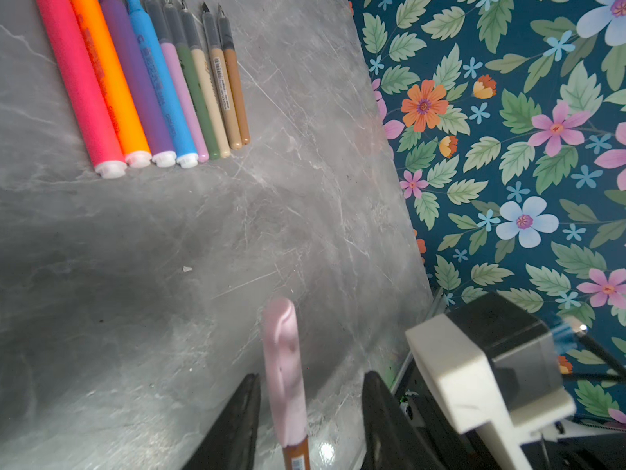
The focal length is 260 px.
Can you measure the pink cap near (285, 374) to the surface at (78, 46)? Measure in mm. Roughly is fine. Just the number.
200
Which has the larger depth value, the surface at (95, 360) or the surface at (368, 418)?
surface at (95, 360)
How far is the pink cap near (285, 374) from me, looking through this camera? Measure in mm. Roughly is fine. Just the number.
86
